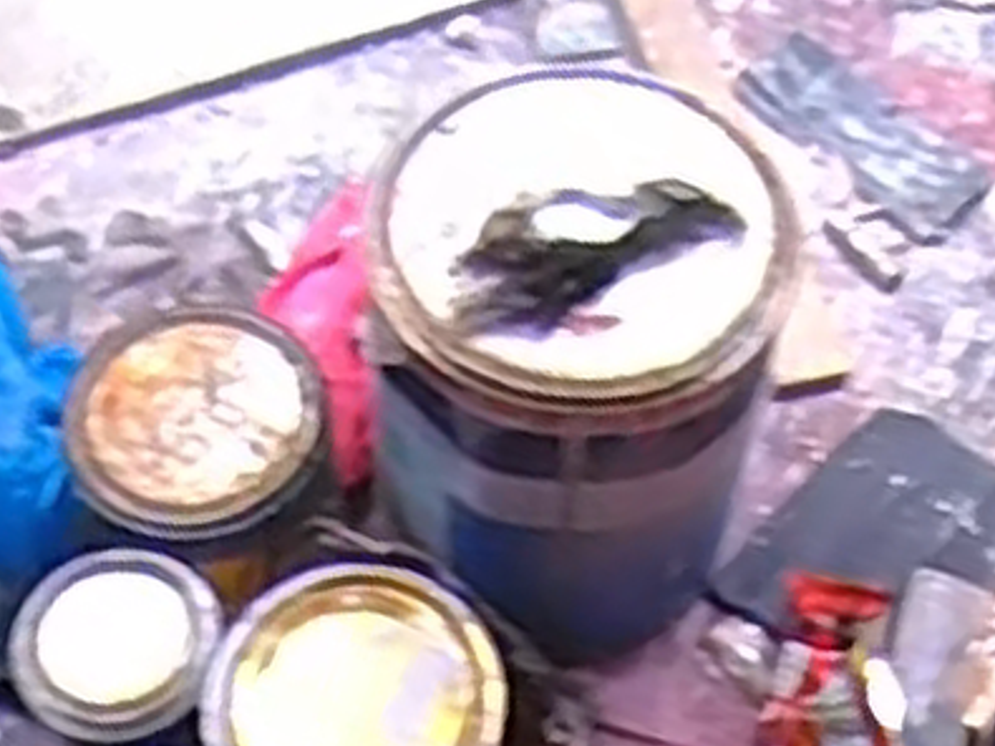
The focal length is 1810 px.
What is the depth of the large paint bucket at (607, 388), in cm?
76.4
